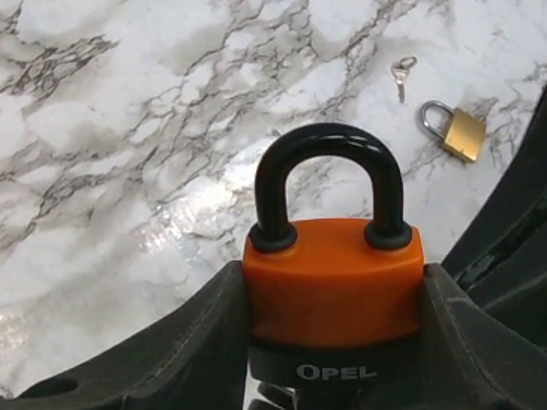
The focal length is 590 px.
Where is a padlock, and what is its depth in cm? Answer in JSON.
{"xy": [463, 135], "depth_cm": 47.2}
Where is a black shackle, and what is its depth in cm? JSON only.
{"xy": [325, 138], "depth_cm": 11.7}
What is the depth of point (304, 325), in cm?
13.4
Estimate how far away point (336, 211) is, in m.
0.419
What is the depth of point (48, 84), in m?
0.353
